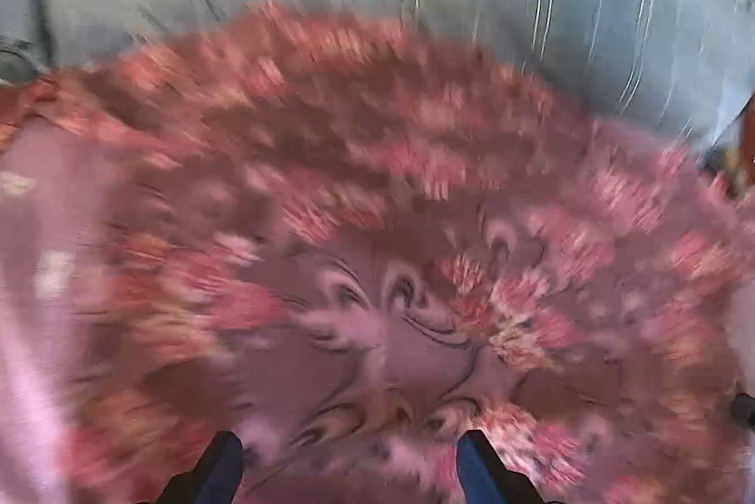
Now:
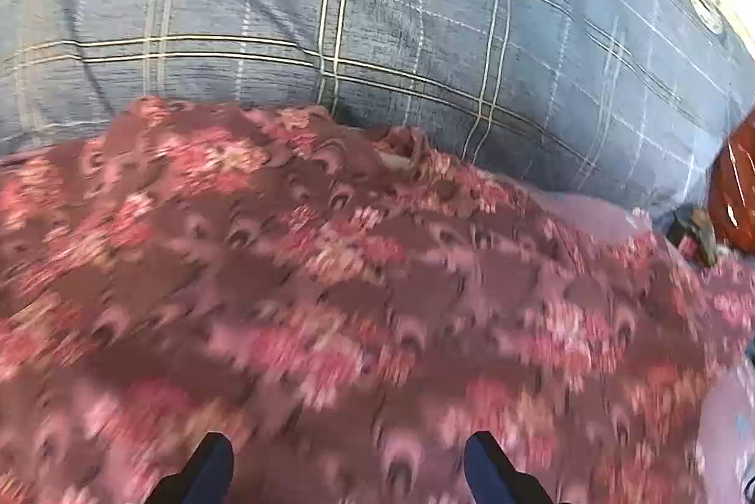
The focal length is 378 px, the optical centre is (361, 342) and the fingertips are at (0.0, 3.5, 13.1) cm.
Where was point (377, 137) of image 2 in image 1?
[455, 47]
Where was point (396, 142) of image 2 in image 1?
[469, 53]
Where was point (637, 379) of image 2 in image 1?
[667, 244]
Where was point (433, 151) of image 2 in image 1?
[498, 64]
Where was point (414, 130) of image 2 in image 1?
[482, 47]
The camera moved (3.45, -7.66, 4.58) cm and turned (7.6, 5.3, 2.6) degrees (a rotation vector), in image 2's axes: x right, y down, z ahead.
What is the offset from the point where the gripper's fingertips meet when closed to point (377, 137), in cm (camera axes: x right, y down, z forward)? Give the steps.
Same point in image 1: (455, 47)
Lens distortion: too large to triangulate
Estimated depth ≈ 24.1 cm
Right of the camera ≈ 1.2 cm
Down from the camera ≈ -14.6 cm
From the fingertips = (right, down, depth) − fingertips = (1.2, -14.6, 24.1) − (0.0, 3.5, 13.1) = (1.2, -18.1, 11.0) cm
If I closed now, would that point be between the fingertips? no
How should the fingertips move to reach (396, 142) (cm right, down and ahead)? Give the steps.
Same point in image 1: (469, 53)
Lens distortion: too large to triangulate
Estimated depth ≈ 24.4 cm
Right of the camera ≈ 2.5 cm
Down from the camera ≈ -14.4 cm
From the fingertips = (right, down, depth) − fingertips = (2.5, -14.4, 24.4) − (0.0, 3.5, 13.1) = (2.5, -17.9, 11.3) cm
If I closed now, would that point be between the fingertips? no
